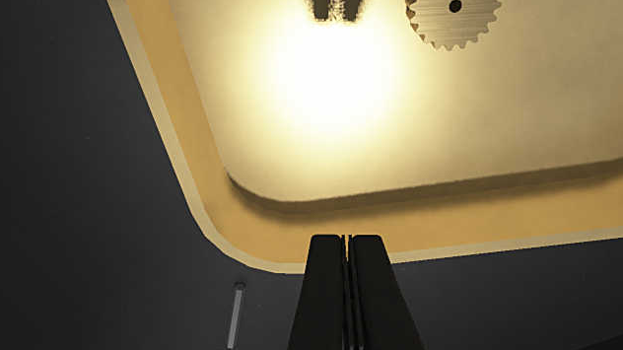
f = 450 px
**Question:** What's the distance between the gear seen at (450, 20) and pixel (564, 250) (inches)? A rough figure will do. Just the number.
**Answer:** 7

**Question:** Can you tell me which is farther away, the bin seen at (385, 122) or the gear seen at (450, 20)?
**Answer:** bin

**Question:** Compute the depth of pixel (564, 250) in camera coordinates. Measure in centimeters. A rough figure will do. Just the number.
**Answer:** 31

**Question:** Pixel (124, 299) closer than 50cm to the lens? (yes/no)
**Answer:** Yes

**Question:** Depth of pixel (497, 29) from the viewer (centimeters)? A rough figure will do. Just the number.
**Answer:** 23

